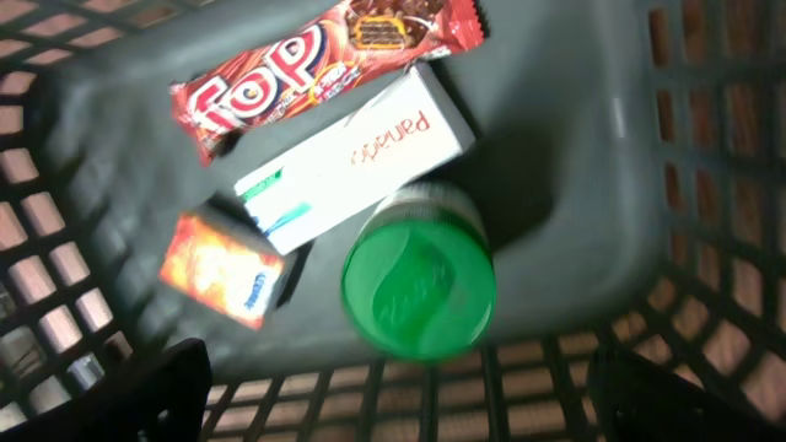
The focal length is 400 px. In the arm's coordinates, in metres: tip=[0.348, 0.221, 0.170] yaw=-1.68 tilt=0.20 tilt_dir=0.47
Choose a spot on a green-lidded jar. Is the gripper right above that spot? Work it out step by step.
Green-lidded jar: pixel (419, 284)
Going straight down, the gripper lands at: (412, 256)
Gap right in the image: about 0.003 m
Gap up in the image: about -0.012 m
Image right, in the arm's axes = (cos(yaw), sin(yaw)) = (cos(-1.68), sin(-1.68)) = (-0.109, -0.994)
Image up, in the arm's axes = (-sin(yaw), cos(yaw)) = (0.994, -0.109)
Move = gap right * image right + gap up * image up = 0.003 * (-0.109, -0.994) + (-0.012) * (0.994, -0.109) = (-0.012, -0.002) m
Target = tip + move = (0.348, 0.221) + (-0.012, -0.002) = (0.336, 0.219) m
Length of the move = sqrt((-0.012)^2 + (-0.002)^2) = 0.012 m
Lined up (within 0.02 m)? 0.012 < 0.02, so yes
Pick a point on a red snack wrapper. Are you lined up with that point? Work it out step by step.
Red snack wrapper: pixel (372, 34)
Going straight down, the gripper lands at: (412, 256)
Gap right in the image: about -0.027 m
Gap up in the image: about 0.093 m
Image right, in the arm's axes = (cos(yaw), sin(yaw)) = (cos(-1.68), sin(-1.68)) = (-0.109, -0.994)
Image up, in the arm's axes = (-sin(yaw), cos(yaw)) = (0.994, -0.109)
Move = gap right * image right + gap up * image up = -0.027 * (-0.109, -0.994) + 0.093 * (0.994, -0.109) = (0.095, 0.017) m
Target = tip + move = (0.348, 0.221) + (0.095, 0.017) = (0.443, 0.238) m
Length of the move = sqrt(0.095^2 + 0.017^2) = 0.097 m
Lined up (within 0.02 m)? 0.097 >= 0.02, so no
